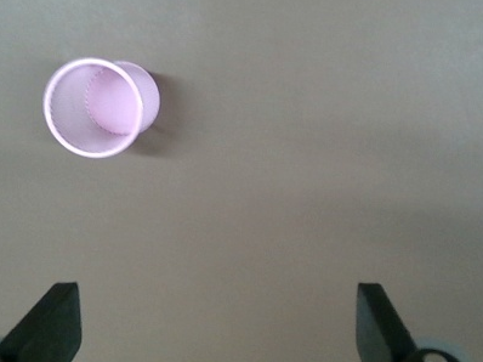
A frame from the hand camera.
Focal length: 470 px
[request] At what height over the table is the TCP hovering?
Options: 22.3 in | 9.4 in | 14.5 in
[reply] 14.5 in
